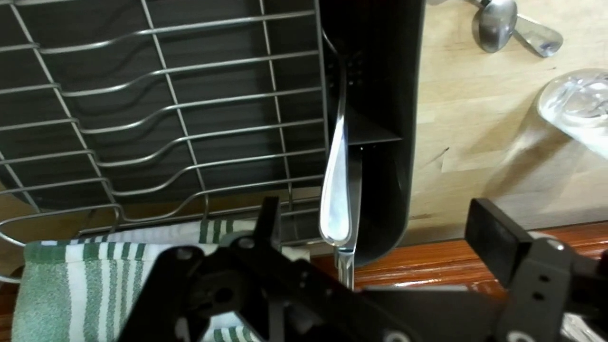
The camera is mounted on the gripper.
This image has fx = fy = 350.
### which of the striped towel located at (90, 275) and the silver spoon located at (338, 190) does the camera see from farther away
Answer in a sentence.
The striped towel is further.

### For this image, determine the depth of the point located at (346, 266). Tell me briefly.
262 mm, roughly.

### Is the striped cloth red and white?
No, the striped cloth is green and white.

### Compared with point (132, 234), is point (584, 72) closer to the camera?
Nope.

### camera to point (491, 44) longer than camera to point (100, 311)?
Yep.

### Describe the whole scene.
A wire dish rack with a dark tray sits on a light wooden surface, with metal utensils in a black holder along its side. A striped cloth lies at the lower left, while spoons and a clear glass are on the right. Dark gripper parts cover some of the bottom of the view.

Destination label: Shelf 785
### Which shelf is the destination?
Shelf 785

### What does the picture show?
A black gripper is over a dish rack with metal cutlery in its side holder, beside a wooden counter.

